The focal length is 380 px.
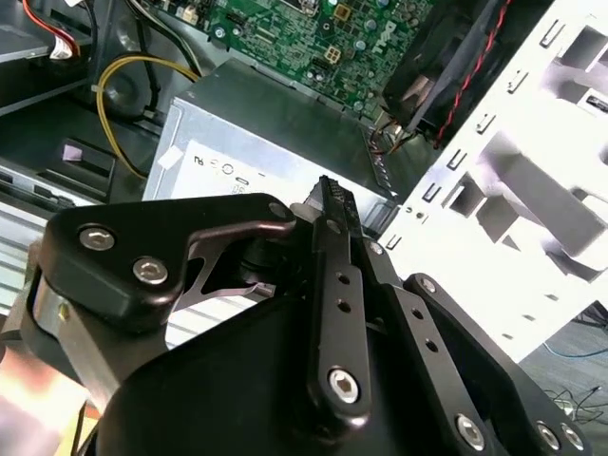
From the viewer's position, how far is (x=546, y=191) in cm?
31.4

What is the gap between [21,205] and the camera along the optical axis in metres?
0.22

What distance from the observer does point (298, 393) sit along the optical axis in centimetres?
6.6

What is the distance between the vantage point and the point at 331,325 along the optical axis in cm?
7.7

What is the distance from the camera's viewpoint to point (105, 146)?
307 millimetres

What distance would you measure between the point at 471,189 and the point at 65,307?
1.188 feet

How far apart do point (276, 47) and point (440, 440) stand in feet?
1.03

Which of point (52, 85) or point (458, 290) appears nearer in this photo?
point (52, 85)

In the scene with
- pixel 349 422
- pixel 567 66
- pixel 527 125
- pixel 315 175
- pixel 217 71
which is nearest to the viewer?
pixel 349 422

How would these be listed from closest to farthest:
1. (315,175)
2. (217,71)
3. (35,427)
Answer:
(315,175), (217,71), (35,427)

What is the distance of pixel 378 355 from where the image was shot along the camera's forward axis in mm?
87

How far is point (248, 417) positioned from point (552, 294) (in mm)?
513

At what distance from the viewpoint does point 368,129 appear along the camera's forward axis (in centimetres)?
34.2

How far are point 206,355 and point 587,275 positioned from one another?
458mm

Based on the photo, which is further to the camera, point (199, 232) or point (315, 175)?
point (315, 175)

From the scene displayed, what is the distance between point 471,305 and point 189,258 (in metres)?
0.46

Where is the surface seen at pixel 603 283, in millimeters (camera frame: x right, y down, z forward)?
(362, 71, 448)

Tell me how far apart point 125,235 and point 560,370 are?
223.9 centimetres

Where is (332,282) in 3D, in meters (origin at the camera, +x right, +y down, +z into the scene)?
(0.007, 0.014, 0.092)

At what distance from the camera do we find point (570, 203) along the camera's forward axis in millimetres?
284

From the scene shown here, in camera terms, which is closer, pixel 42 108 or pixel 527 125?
pixel 42 108

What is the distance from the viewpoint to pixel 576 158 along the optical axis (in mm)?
360

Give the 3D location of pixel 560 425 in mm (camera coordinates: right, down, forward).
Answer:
(57, 44, 82)
